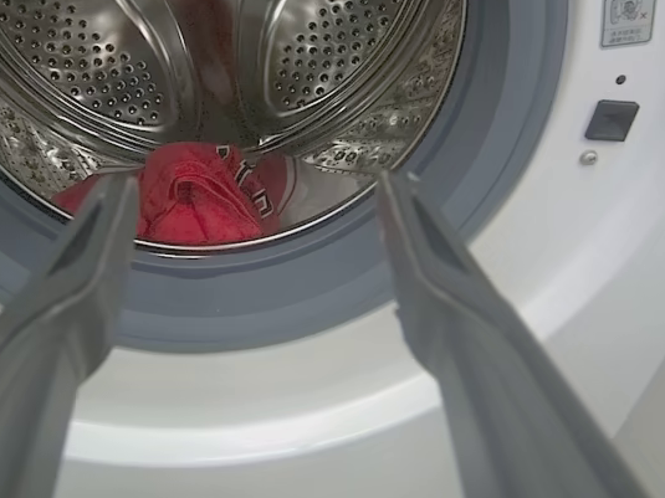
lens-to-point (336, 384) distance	42 centimeters
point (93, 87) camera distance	66 centimeters
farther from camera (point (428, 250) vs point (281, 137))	point (281, 137)
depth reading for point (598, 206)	36 centimeters
